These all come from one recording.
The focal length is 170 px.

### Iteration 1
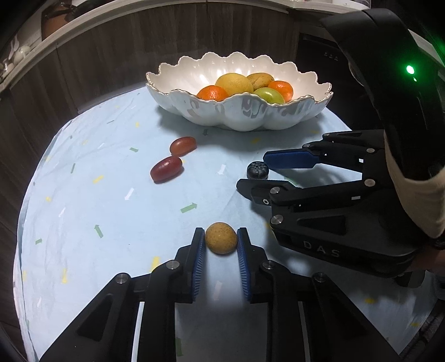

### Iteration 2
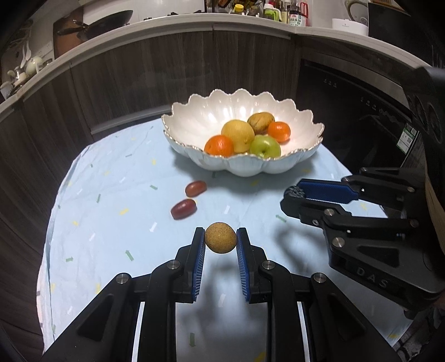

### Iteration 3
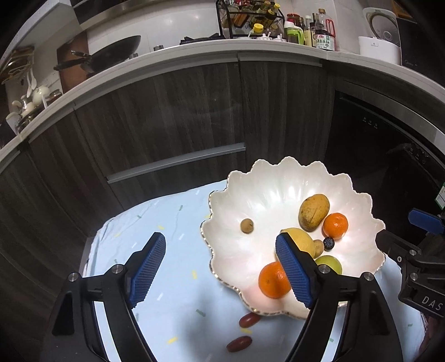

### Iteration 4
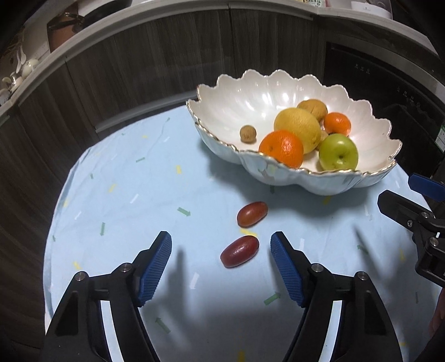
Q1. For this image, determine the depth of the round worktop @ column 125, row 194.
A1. 188 mm

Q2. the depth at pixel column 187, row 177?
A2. 198 mm

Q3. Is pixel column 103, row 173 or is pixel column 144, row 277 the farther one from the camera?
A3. Pixel column 103, row 173

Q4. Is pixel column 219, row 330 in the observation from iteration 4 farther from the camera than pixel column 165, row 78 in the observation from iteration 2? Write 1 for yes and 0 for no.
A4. 0

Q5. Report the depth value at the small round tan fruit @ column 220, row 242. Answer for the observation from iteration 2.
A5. 106 mm

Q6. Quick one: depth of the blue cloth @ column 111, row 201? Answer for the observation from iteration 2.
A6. 227 mm

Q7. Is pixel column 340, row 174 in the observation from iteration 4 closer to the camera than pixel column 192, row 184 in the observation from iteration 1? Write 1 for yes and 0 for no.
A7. 1

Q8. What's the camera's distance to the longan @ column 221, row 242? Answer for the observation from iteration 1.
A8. 110 mm

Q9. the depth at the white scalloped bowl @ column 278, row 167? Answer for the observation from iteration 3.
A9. 322 mm

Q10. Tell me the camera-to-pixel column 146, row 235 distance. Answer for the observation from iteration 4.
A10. 153 mm

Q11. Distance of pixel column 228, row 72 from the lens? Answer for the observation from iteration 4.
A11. 519 mm

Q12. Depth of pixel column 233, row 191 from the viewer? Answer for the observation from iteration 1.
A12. 155 mm

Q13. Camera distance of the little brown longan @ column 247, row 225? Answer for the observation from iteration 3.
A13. 274 mm

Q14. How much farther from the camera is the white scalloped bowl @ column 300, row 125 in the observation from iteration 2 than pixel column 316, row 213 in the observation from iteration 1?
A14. 230 mm

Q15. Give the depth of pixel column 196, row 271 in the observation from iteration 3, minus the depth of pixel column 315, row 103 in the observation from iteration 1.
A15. 90 mm

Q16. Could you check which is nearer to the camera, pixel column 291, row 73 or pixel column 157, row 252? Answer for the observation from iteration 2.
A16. Pixel column 157, row 252

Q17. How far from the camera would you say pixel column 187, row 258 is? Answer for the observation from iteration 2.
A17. 82 mm

